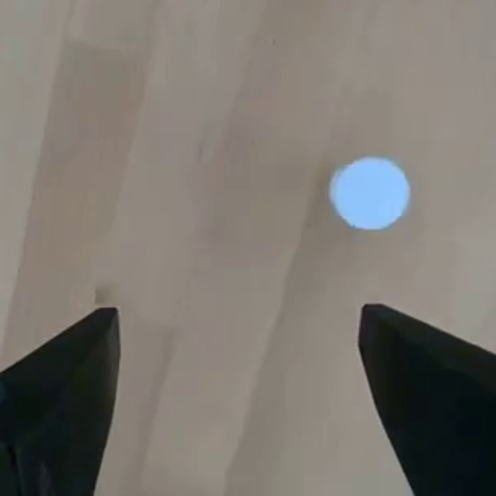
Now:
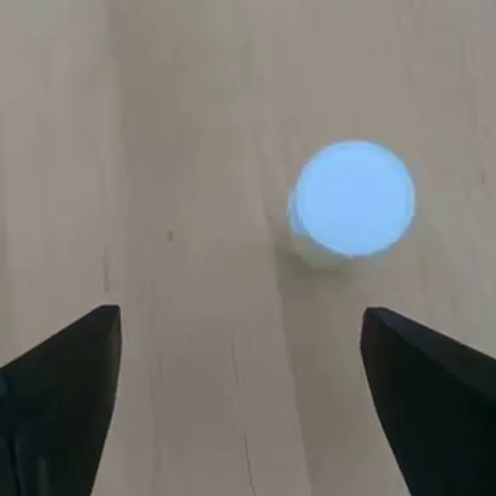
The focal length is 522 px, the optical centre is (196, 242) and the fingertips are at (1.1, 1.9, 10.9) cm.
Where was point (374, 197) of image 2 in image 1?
[377, 200]
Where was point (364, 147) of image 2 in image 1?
[383, 165]
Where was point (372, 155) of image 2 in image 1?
[388, 176]
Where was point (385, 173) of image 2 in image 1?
[390, 189]
